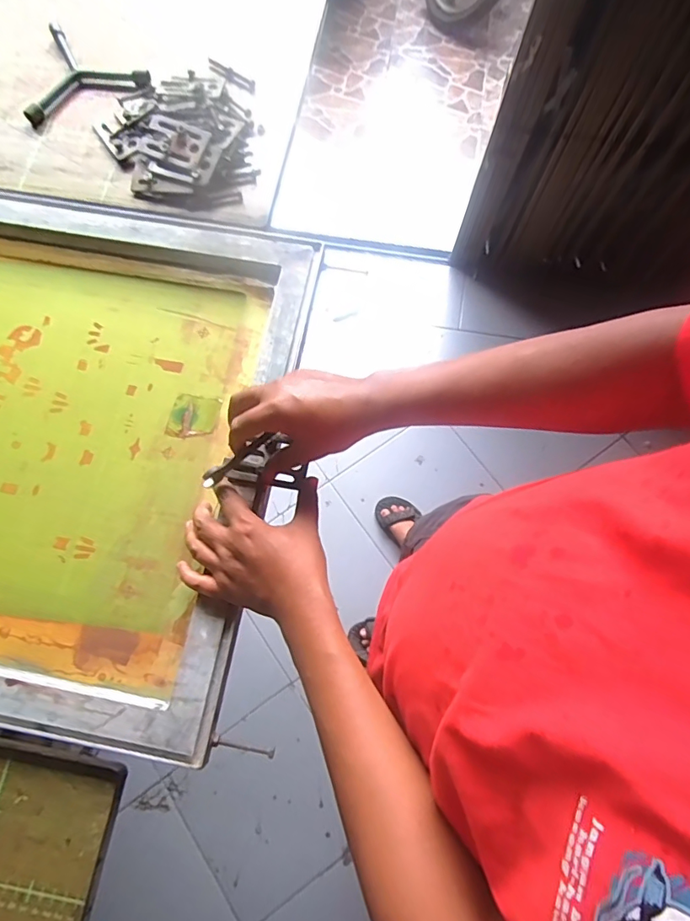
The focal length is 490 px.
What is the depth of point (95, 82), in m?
0.614
